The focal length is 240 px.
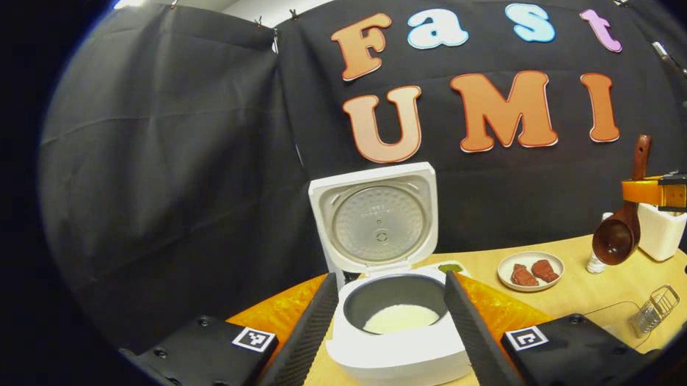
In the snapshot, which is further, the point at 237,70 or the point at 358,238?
the point at 237,70

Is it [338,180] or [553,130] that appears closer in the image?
[338,180]

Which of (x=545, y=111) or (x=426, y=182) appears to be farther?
(x=545, y=111)

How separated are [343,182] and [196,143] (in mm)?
550

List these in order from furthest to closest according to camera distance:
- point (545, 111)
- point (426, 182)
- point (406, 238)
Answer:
point (545, 111)
point (406, 238)
point (426, 182)

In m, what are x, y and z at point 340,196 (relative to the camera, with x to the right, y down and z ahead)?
(-0.005, 0.007, 0.424)

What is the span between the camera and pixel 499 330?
6.6 cm

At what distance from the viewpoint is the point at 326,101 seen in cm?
98.3

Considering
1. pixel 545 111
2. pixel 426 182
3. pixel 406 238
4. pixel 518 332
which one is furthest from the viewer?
pixel 545 111

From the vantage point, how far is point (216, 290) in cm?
62.9

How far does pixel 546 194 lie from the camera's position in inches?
23.63

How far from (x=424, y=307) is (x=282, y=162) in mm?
838

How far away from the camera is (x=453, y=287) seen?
0.121 meters

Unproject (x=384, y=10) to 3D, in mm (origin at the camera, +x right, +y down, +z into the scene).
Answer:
(125, -893, 714)

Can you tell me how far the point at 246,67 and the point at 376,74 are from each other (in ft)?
1.895

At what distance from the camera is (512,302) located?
0.274 feet

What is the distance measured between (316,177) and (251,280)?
60.8cm

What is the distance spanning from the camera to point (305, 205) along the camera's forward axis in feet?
3.637

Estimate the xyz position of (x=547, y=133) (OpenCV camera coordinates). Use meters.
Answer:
(0.675, -0.224, 0.546)

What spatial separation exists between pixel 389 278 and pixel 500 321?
1.401 ft

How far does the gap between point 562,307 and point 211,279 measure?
96.2 cm

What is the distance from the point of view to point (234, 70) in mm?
777

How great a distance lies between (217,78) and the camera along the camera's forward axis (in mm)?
702
